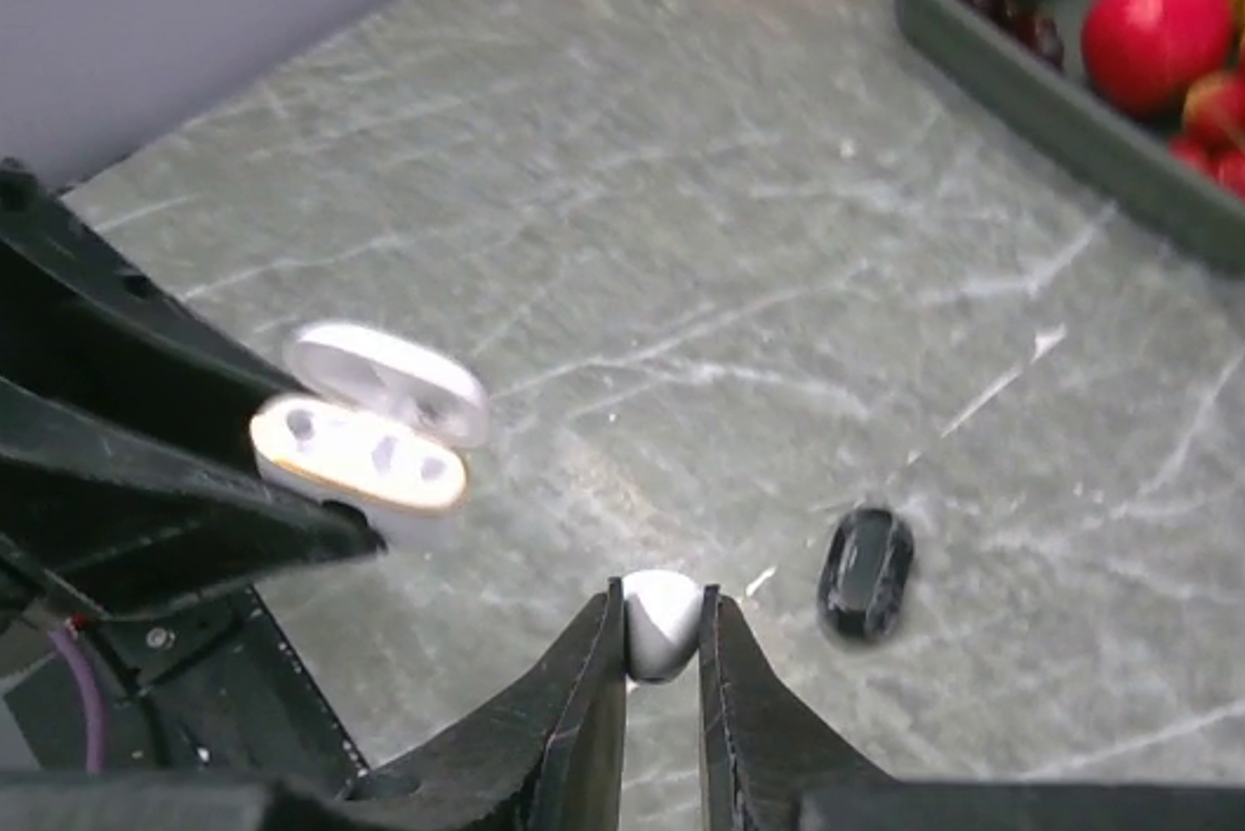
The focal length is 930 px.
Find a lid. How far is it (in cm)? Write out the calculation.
Location: (365, 368)
Endpoints: (292, 339), (489, 417)
Apparent span = sqrt((489 - 292)^2 + (417 - 339)^2) = 212 px
True span: about 5.1 cm
Depth = focal length * true span / apparent span = 930 * 5.1 / 212 = 22.4 cm
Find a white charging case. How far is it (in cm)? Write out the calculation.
Location: (377, 443)
Endpoints: (298, 393), (468, 475)
Apparent span = sqrt((468 - 298)^2 + (475 - 393)^2) = 189 px
True span: about 4.8 cm
Depth = focal length * true span / apparent span = 930 * 4.8 / 189 = 23.6 cm
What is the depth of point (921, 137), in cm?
57.9
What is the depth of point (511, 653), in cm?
46.0
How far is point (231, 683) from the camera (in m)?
0.460
